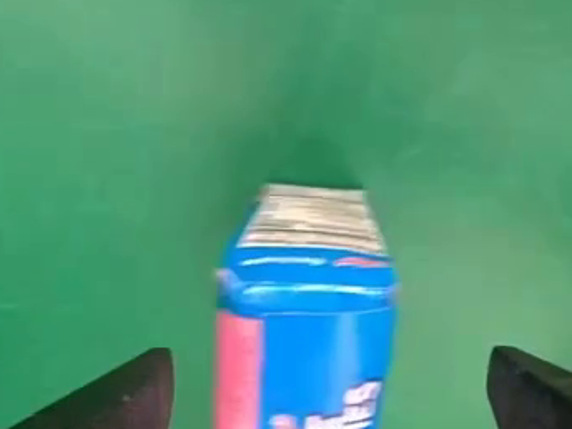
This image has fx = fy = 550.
Query: Range to the blue cereal box at (305, 321)? Answer in a sentence.
Result: By my estimate, the blue cereal box at (305, 321) is 4.6 inches from the camera.
Query: How much left-right adjustment before the fingers are lined up with the blue cereal box at (305, 321)? Answer in a sentence.
Result: The left/right gap between the gripper fingers and the blue cereal box at (305, 321) measures 0.3 inches left.
Query: For alignment with the blue cereal box at (305, 321), how much vertical motion in the tool frame does the gripper need? Answer in a sentence.
Result: Seen from the wrist camera, the blue cereal box at (305, 321) sits off the gripper axis vertically, at 0.3 inches up.
